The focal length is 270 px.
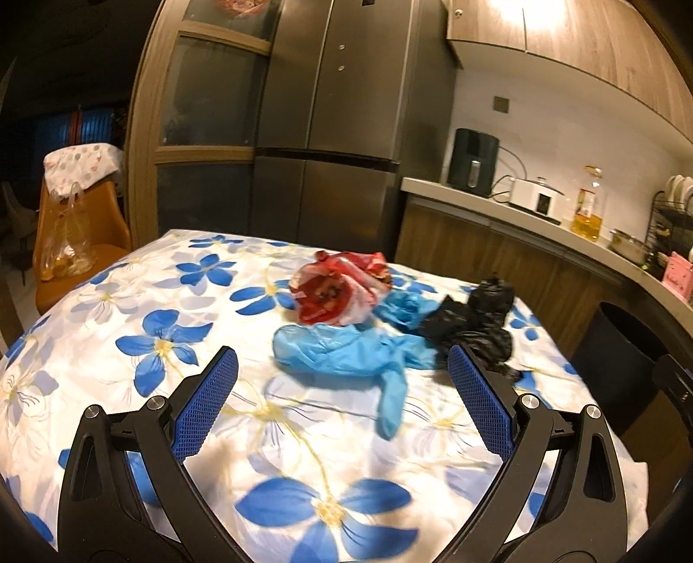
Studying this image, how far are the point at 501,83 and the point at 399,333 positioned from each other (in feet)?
4.92

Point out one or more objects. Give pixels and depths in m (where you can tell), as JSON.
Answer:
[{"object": "fridge", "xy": [329, 130], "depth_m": 0.859}, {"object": "blue glove", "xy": [347, 351], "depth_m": 0.202}, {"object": "crumpled black plastic bag", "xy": [472, 325], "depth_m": 0.227}, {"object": "orange chair", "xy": [105, 216]}, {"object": "flowered tablecloth", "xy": [130, 303], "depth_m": 0.225}]

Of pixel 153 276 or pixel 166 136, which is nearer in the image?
pixel 153 276

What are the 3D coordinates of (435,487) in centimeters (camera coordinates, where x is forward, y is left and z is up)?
(12.6, -6.1, -14.2)

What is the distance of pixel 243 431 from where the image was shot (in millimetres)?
146

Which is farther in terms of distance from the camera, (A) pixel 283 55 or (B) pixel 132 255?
(A) pixel 283 55

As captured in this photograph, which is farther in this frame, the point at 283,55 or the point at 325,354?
the point at 283,55

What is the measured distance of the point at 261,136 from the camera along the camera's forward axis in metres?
1.07

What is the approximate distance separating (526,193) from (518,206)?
72mm

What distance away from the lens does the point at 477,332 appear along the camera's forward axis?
0.729 ft

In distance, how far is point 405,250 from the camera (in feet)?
3.22

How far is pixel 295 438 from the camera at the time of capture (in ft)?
0.50

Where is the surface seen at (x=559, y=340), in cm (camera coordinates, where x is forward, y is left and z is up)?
(70.4, -79.0, -23.7)

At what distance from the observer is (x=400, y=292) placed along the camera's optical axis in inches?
11.50

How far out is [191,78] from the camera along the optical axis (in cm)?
74.1

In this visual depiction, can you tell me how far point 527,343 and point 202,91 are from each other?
1368 mm

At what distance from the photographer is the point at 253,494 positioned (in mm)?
107

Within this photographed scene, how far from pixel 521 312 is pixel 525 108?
124.4 centimetres
